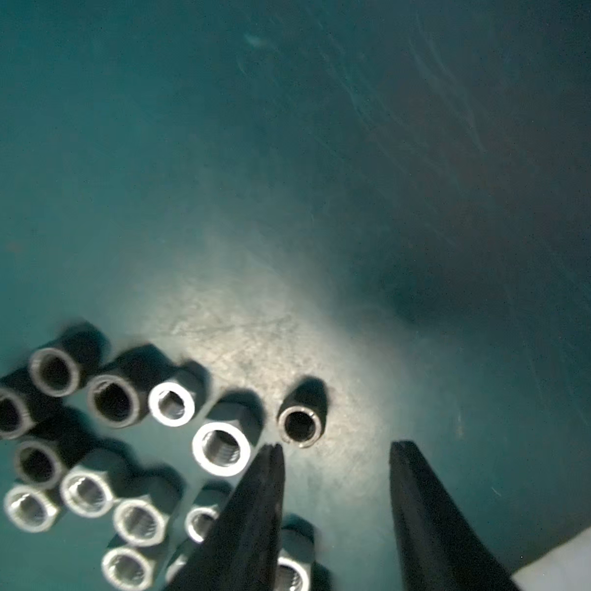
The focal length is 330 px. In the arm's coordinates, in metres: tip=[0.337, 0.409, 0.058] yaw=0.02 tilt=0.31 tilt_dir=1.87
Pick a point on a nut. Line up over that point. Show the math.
Nut: pixel (95, 481)
Going straight down, the gripper lands at: (349, 403)
Offset right in the image ≈ -0.115 m
Offset up in the image ≈ -0.042 m
Image right, in the arm's axes = (cos(yaw), sin(yaw)) = (cos(0.02), sin(0.02)) = (1.000, 0.020)
Image up, in the arm's axes = (-sin(yaw), cos(yaw)) = (-0.020, 1.000)
Move = offset right × image right + offset up × image up = -0.115 × (1.000, 0.020) + (-0.042) × (-0.020, 1.000) = (-0.114, -0.044) m
Target = tip + move = (0.337, 0.409) + (-0.114, -0.044) = (0.223, 0.365) m
Distance to move = √((-0.114)² + (-0.044)²) = 0.122 m
Lined up before the move (within 0.02 m)? 0.122 ≥ 0.02, so no
